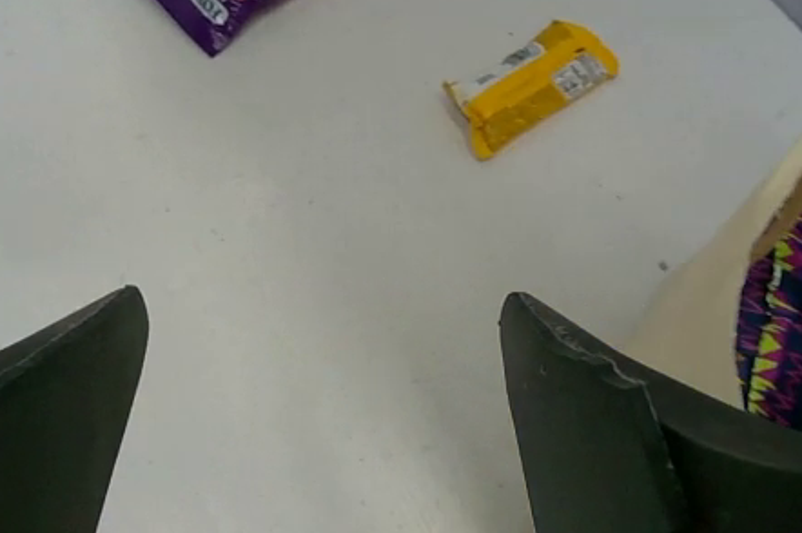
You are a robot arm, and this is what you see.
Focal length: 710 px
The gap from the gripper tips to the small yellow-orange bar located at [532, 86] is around 40.7 centimetres.
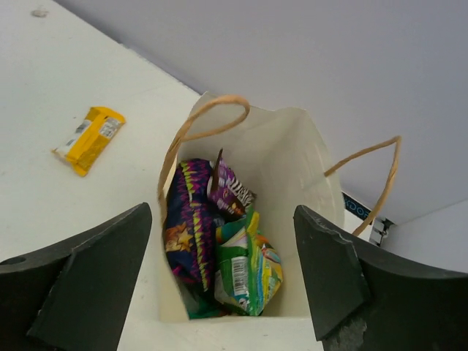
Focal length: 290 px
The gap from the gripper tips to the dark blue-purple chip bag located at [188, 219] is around 17.4 centimetres.
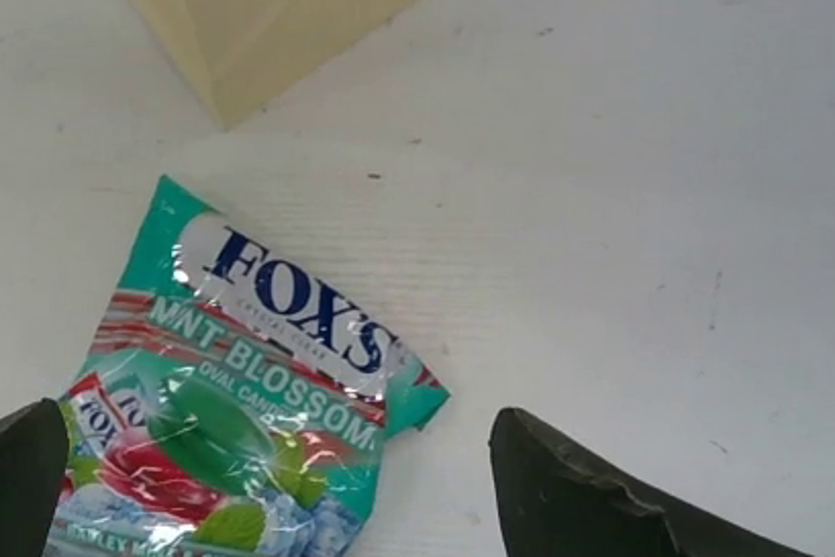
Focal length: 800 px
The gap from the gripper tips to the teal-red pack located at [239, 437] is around 13.7 centimetres.
